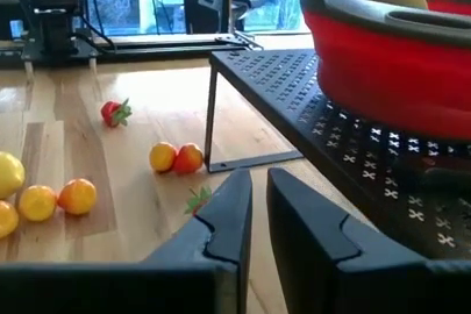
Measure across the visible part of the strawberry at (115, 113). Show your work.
True span ≈ 3.8 cm
Edges: (102, 115), (130, 111)
Apparent span = √((130 - 102)² + (115 - 111)²) = 28 px
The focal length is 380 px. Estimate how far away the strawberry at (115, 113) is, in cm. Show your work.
Distance from the camera = focal length × true span / apparent span = 380 × 3.8 / 28 = 51.6 cm
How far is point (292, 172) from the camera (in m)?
0.431
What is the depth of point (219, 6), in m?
3.026
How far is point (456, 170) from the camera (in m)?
0.176
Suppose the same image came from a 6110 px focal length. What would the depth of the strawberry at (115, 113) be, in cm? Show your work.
Distance from the camera = focal length × true span / apparent span = 6110 × 3.8 / 28 = 829.2 cm
